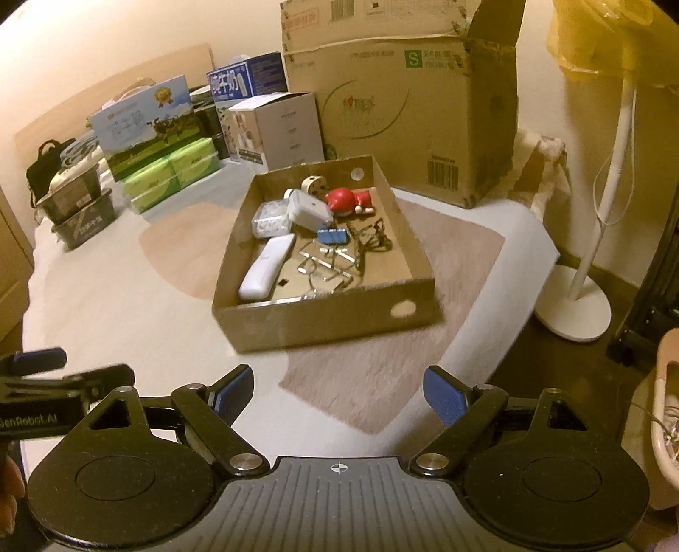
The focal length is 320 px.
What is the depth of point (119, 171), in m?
0.619
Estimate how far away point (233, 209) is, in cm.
57.4
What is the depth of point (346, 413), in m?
0.256
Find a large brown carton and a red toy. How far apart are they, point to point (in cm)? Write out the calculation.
Large brown carton: at (432, 106), depth ~ 38.8 cm
Red toy: at (345, 202), depth ~ 45.8 cm
Gap across the image ~ 18.6 cm
Depth gap = 45.8 - 38.8 = 7.0 cm
Straight-line distance = sqrt(gap across the image**2 + depth gap**2) = sqrt(18.6**2 + 7.0**2) = 19.9 cm
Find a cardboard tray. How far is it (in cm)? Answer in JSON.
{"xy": [394, 299], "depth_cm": 28.6}
